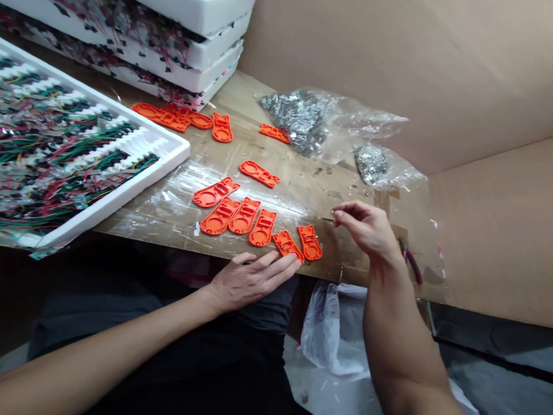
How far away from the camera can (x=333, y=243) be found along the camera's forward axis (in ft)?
1.33

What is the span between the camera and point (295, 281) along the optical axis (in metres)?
0.42

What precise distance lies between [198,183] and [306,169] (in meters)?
0.26

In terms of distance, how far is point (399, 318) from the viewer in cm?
29.1

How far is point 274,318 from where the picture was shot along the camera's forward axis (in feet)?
1.21

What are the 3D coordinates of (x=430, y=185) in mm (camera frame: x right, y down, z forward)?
(609, -116, 733)

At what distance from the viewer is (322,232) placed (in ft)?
1.33

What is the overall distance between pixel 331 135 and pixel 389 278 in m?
0.46

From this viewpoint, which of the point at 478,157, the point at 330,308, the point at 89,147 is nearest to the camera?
the point at 89,147

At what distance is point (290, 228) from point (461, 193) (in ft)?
2.16

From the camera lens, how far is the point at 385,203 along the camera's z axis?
0.54 m

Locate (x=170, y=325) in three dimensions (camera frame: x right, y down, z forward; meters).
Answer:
(-0.144, 0.212, 0.243)

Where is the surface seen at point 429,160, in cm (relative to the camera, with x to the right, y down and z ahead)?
(58.1, -23.6, 70.5)

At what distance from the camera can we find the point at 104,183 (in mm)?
227

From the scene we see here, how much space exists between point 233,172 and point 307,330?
640 mm

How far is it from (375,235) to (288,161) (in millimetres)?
280

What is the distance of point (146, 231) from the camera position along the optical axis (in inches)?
10.34

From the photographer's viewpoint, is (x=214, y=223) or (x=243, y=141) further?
(x=243, y=141)

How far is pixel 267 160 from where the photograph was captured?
0.41 m

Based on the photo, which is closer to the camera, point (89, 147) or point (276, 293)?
point (89, 147)

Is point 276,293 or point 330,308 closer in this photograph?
point 276,293

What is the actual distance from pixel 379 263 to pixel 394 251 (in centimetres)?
4.1

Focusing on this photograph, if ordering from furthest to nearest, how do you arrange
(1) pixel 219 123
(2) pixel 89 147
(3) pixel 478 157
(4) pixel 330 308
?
1. (3) pixel 478 157
2. (4) pixel 330 308
3. (1) pixel 219 123
4. (2) pixel 89 147
